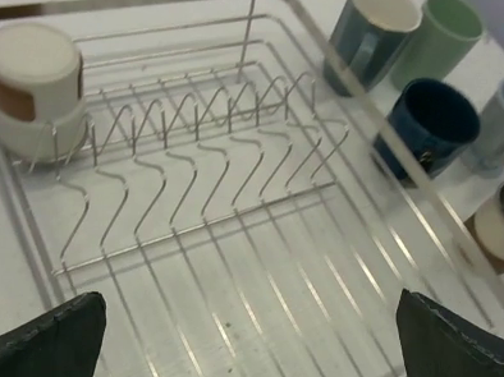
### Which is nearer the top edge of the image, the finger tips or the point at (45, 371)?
The finger tips

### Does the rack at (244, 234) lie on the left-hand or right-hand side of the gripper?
Left

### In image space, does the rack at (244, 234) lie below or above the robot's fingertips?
Above

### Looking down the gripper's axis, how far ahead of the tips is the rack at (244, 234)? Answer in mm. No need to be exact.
237 mm

